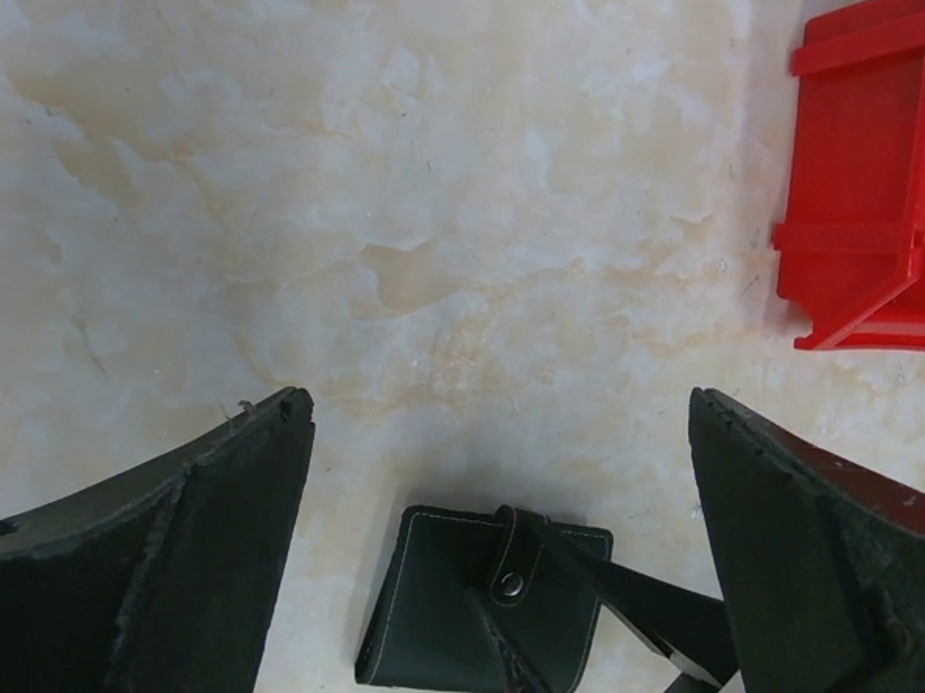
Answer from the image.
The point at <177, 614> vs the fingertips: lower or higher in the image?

Lower.

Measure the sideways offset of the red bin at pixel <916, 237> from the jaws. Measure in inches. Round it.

Right: 7 in.

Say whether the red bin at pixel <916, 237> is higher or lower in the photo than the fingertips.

Higher.

